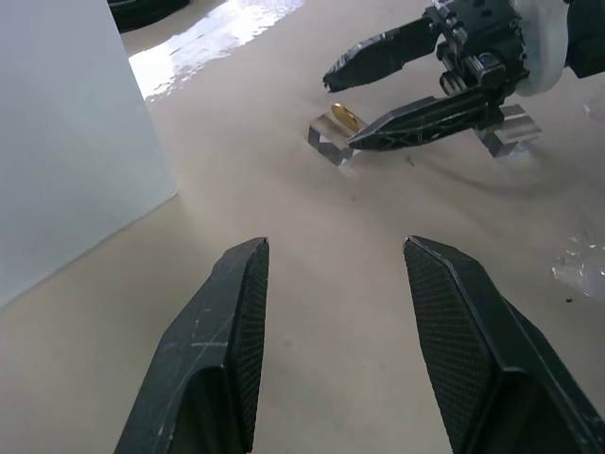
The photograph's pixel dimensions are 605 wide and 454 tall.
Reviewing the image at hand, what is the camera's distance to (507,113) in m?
0.249

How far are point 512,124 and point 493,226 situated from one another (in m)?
0.073

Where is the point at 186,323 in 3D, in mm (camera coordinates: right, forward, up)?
(-20, 65, -17)

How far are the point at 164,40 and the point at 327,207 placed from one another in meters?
0.205

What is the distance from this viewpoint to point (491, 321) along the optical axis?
0.206 feet

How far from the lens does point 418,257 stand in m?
0.091

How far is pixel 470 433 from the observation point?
2.54 inches

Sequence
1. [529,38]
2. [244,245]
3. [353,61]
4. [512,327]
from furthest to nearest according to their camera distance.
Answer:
1. [353,61]
2. [529,38]
3. [244,245]
4. [512,327]

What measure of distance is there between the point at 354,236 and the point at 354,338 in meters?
0.060

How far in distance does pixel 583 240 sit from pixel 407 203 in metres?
0.111

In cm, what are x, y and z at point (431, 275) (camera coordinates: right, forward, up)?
(2.9, 8.2, -1.1)

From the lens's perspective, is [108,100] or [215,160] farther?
[215,160]

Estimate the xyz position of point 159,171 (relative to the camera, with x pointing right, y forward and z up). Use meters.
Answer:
(-0.079, 0.203, 0.031)

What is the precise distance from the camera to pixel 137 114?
0.170 m

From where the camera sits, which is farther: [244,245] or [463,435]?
[244,245]

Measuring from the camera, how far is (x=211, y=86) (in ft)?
0.903

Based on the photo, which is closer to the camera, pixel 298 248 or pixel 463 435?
pixel 463 435

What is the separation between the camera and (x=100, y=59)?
141mm

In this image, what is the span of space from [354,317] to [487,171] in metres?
0.141

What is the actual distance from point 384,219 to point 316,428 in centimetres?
12.2

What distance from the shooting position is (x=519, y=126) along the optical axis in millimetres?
242

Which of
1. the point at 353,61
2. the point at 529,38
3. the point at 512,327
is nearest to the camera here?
the point at 512,327

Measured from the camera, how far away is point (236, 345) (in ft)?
0.204
